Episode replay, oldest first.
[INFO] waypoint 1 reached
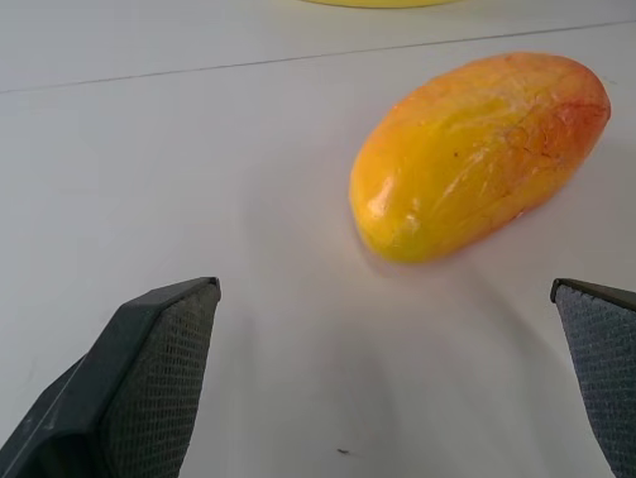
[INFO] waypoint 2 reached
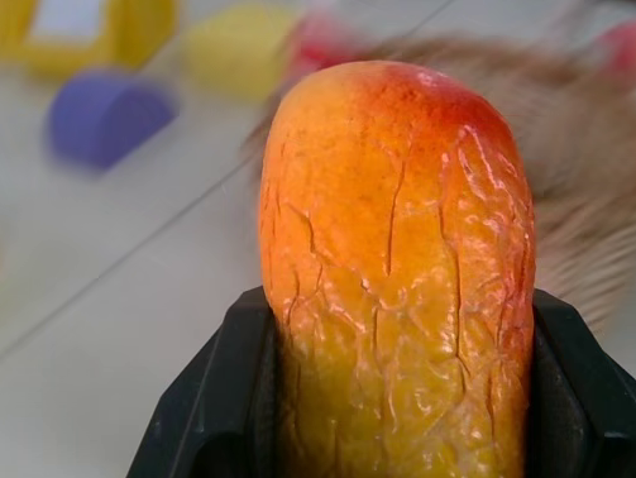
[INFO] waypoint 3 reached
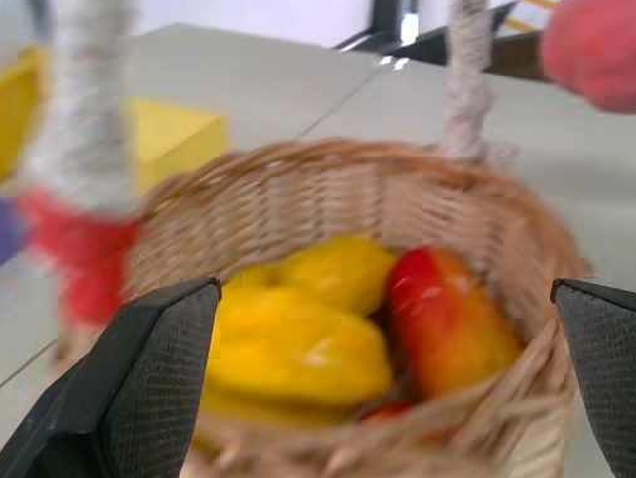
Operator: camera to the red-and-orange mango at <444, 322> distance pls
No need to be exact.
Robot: Around 9 in.
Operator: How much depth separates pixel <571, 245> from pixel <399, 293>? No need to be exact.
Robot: 2 in, approximately.
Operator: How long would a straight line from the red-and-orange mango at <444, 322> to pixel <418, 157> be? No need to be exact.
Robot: I'd say 3 in.
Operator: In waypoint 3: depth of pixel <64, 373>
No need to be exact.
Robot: The camera is 3 in from pixel <64, 373>.
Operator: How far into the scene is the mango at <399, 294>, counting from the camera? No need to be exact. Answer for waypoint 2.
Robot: Somewhere near 3 in.
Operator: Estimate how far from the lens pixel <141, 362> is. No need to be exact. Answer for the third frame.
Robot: It's 3 in away.
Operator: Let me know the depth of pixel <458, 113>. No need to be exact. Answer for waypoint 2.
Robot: 3 in.
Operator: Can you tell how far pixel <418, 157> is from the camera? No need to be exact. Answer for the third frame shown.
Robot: 10 in from the camera.
